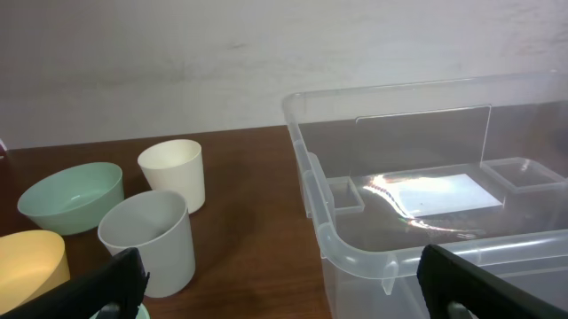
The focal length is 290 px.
How much reach is still needed along the approach axis to get level with the green bowl seen at x=67, y=198? In millimetres, please. Answer in JSON. -> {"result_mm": 275}
How far are the pincers' tips from the yellow bowl seen at x=34, y=268? In millimetres, please. Answer in JSON. -> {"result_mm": 352}
Is the green bowl seen at x=67, y=198 left or right of the robot hand? Answer in JSON. -> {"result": "left"}
